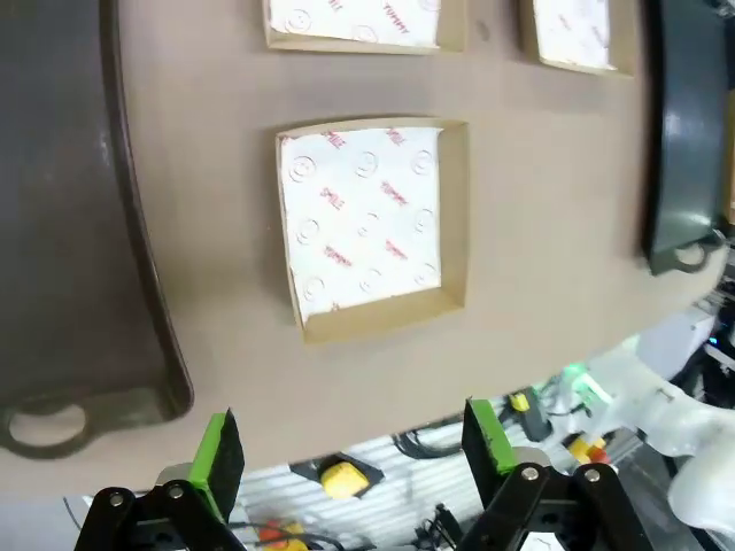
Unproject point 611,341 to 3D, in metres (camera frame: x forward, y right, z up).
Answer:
(0.481, 0.335, -0.076)

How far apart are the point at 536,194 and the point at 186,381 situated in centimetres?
33.0

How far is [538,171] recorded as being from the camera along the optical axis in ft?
1.126

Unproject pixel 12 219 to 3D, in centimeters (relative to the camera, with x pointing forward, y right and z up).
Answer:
(20.3, -22.8, 4.2)

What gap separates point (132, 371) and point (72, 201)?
131mm

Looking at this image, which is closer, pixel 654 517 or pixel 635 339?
pixel 635 339

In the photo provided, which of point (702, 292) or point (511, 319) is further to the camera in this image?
point (702, 292)

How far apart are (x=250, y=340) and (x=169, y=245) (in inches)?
3.70

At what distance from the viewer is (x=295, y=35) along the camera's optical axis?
0.232 meters

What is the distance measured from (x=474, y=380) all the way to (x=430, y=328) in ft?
0.310

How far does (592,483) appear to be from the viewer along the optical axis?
8.2cm

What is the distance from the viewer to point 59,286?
0.762ft

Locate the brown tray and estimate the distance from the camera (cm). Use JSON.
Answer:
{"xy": [69, 230], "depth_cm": 22.2}

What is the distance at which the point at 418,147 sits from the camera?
11.06 inches

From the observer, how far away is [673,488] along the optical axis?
0.472 meters

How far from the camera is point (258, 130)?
0.250 m

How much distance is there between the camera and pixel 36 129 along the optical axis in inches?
7.46

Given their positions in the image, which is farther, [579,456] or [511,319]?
[579,456]
